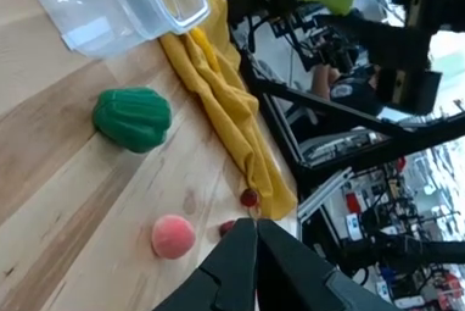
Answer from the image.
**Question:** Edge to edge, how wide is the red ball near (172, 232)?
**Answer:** 32 millimetres

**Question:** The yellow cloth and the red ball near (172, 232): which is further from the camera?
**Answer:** the yellow cloth

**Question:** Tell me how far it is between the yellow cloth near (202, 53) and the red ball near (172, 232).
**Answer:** 277 millimetres

